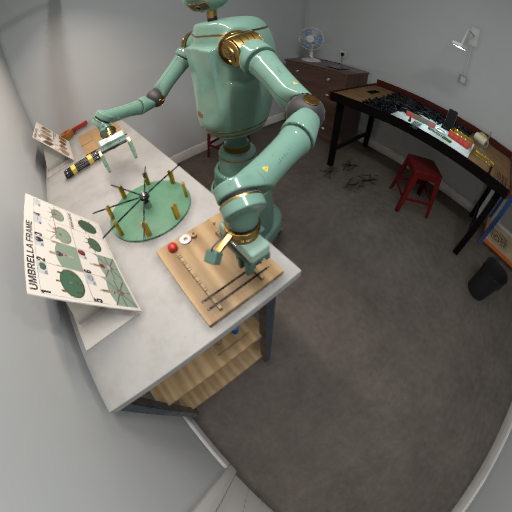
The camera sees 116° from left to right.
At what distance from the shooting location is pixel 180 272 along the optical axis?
63.8cm

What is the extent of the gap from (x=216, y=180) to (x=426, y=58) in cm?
221.3

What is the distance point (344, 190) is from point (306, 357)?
1447 millimetres

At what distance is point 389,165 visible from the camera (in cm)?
231.6

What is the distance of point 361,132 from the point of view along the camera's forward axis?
2.52 meters

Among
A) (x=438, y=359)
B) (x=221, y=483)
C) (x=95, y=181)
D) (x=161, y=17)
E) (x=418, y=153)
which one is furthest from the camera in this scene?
(x=418, y=153)

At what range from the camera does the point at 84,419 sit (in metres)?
0.35

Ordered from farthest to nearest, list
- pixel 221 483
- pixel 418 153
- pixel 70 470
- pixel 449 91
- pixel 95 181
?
pixel 418 153 → pixel 449 91 → pixel 95 181 → pixel 221 483 → pixel 70 470

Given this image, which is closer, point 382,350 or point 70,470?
point 70,470

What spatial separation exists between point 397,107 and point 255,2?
1.70 m

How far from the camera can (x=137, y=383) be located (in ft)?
1.59

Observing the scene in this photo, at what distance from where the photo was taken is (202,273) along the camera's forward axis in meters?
0.63

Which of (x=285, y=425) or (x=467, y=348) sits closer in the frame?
(x=285, y=425)

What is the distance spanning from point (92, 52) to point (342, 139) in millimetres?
2512

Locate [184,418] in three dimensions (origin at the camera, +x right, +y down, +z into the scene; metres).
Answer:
(-0.339, 0.771, 1.002)

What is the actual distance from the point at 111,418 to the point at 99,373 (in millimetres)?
117

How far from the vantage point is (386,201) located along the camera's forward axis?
197.5 cm

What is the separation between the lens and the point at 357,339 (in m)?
1.31

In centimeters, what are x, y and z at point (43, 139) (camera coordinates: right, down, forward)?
(-116.4, -63.8, 94.0)

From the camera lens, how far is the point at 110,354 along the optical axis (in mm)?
521

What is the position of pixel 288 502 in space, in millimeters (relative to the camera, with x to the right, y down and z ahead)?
(157, 1188, 805)

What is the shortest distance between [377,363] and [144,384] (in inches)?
48.04
